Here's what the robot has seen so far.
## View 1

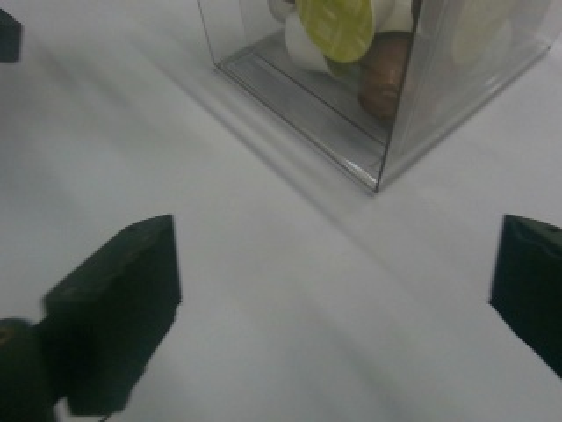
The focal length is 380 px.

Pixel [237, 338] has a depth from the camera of 6.7 inches.
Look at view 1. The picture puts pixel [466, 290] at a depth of 6.8 inches.
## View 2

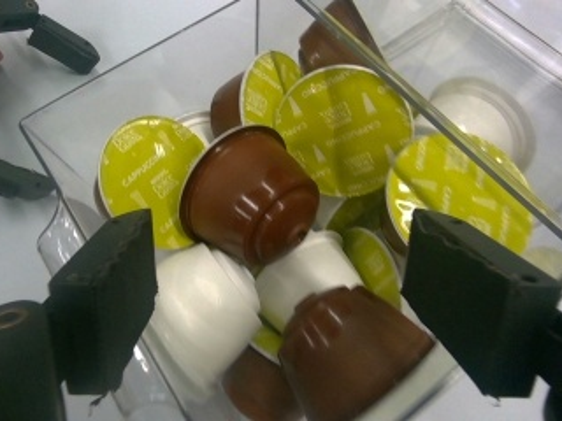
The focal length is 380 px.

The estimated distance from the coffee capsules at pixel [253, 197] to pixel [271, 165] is 0.5 inches.
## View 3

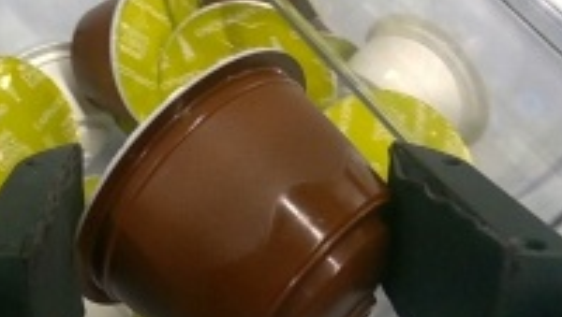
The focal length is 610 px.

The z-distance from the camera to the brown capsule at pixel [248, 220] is 3.3 inches.
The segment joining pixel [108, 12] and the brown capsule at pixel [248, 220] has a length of 4.8 inches.
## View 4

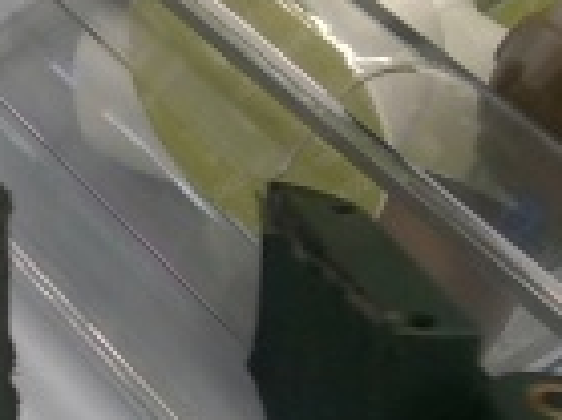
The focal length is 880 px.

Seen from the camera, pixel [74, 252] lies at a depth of 7.9 inches.
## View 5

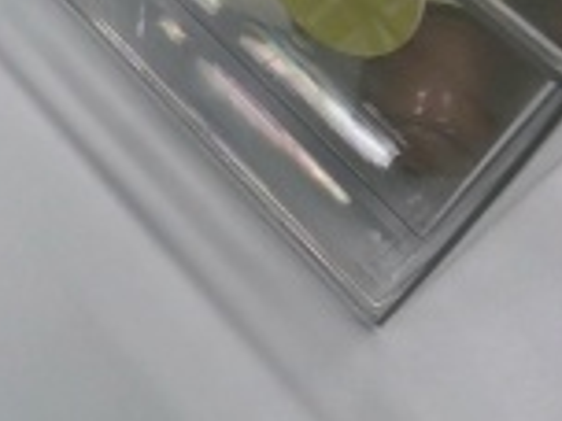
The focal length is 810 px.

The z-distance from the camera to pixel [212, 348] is 8.1 inches.
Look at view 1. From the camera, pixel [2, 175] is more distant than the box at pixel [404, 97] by 3.2 inches.
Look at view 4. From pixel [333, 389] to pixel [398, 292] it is 0.4 inches.
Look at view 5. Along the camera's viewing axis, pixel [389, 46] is 7.3 inches out.
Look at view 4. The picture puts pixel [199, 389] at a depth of 7.6 inches.
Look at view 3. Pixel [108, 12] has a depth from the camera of 7.2 inches.
